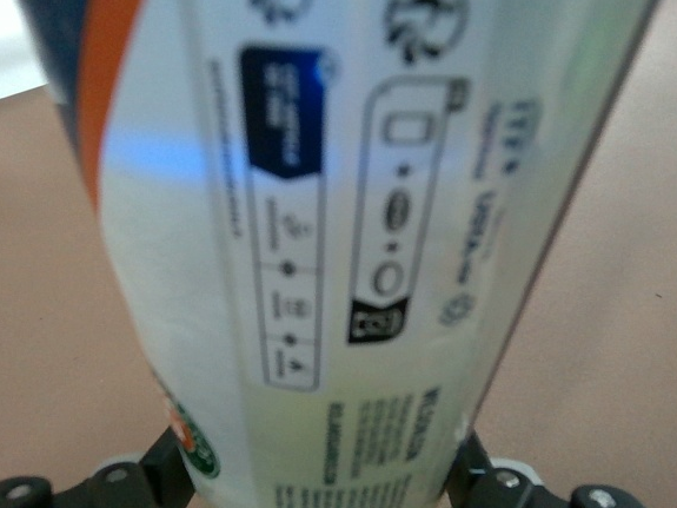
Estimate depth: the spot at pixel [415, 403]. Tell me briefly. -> I'd say 7.8 cm.
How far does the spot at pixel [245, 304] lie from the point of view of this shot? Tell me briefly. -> Its depth is about 6.6 cm.
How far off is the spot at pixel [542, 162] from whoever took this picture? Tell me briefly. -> Maybe 6.0 cm.
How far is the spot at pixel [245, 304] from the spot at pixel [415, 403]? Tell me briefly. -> It's about 3.5 cm.
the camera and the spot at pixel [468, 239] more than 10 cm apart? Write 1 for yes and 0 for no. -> 0
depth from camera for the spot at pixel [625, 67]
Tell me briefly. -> 6.1 cm or so.
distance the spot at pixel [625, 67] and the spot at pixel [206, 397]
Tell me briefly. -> Close to 8.2 cm.
